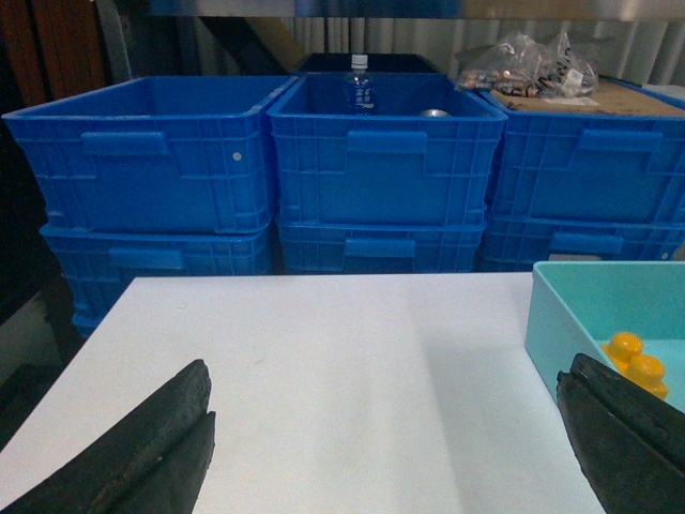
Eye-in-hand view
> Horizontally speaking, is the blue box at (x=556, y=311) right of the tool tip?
yep
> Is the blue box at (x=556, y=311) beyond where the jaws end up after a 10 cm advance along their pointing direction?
yep
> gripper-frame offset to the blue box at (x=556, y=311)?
17.7 cm right, 16.3 cm down, 24.0 cm forward
